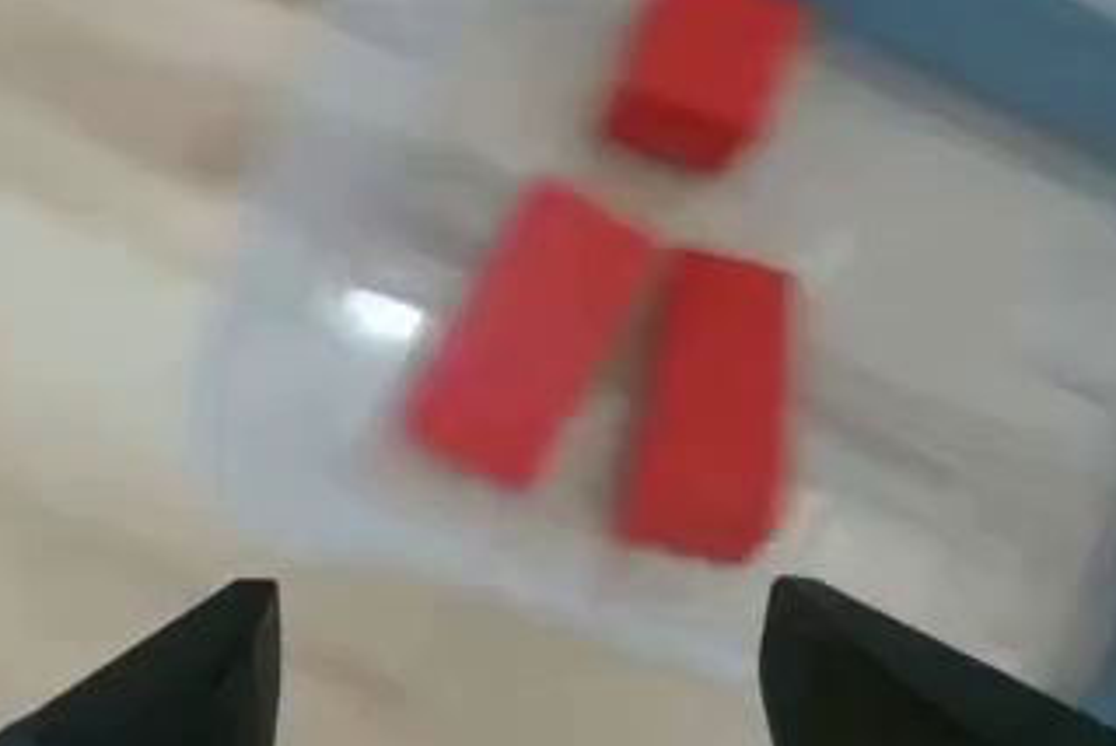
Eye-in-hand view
* **object width the small red rectangular block @ column 711, row 436:** 3 centimetres
* **the small red rectangular block @ column 711, row 436 major axis length:** 6 centimetres
